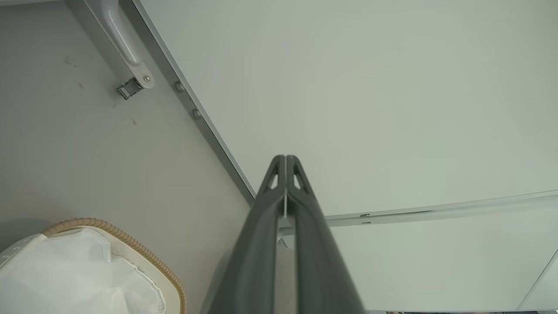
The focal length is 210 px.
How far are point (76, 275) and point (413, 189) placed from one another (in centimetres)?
88.3

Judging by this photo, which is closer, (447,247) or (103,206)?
(103,206)

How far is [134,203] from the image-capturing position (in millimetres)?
487

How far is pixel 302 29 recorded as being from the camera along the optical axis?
48.3 cm

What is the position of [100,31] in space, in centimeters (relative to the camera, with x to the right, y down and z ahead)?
(-42.1, -28.0, 47.5)

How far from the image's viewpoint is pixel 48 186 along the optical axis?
0.348m

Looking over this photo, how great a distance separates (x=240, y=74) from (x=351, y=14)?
30.1 cm

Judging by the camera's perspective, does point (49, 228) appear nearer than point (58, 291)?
Yes

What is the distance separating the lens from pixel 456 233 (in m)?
0.811

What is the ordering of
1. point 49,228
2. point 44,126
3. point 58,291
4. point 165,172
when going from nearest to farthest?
point 49,228 < point 58,291 < point 44,126 < point 165,172

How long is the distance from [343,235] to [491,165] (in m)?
0.587

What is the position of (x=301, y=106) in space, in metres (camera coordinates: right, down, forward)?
(0.063, -0.123, 0.602)

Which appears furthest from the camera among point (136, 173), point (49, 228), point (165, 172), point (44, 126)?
point (165, 172)

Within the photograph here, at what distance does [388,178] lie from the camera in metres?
0.707

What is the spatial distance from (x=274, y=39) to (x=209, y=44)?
0.567 feet

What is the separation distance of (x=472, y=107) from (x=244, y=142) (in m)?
0.635

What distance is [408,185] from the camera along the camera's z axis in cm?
71.1

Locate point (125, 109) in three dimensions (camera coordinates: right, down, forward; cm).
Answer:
(-37.6, -9.8, 50.7)

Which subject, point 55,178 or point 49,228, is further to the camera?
point 55,178

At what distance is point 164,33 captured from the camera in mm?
539

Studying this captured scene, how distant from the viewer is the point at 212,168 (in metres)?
0.779

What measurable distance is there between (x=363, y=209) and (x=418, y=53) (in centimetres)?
57.0

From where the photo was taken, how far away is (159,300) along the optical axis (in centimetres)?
38.8
